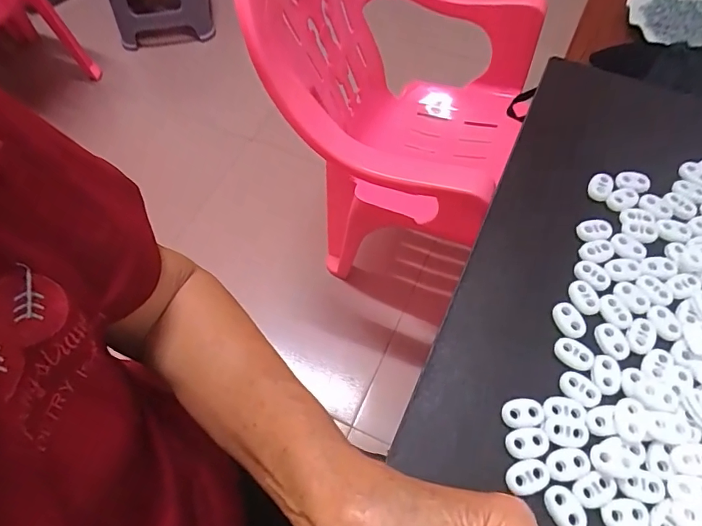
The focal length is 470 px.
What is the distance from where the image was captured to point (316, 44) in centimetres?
84.3

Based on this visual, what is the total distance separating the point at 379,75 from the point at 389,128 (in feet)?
0.38

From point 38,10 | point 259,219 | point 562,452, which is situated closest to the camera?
point 562,452

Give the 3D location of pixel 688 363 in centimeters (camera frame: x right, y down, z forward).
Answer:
(19.2, 5.8, 27.0)

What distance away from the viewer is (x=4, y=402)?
20.0cm

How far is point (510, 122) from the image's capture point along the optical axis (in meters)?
0.96

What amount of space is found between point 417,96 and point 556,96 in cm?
64.6

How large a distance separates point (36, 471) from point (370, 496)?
14.9 cm

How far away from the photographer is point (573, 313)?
287mm

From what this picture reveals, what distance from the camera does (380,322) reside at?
1104mm

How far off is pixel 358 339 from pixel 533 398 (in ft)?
2.91

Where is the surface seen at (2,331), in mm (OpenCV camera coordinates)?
(-150, 30, 205)

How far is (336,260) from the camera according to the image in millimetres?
1196

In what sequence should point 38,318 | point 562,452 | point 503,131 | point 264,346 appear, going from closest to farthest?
point 38,318, point 562,452, point 264,346, point 503,131

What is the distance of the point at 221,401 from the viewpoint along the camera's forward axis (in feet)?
0.84

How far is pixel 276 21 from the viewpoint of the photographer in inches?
28.36

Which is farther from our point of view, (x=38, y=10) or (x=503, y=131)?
(x=38, y=10)

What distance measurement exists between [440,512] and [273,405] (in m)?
0.10

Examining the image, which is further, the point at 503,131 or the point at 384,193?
the point at 503,131

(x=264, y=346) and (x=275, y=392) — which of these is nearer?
(x=275, y=392)

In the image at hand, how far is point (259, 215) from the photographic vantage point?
2.07m

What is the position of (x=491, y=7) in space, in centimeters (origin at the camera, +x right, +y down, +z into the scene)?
(28.6, -52.1, 96.4)

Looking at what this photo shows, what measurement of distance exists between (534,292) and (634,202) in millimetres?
105
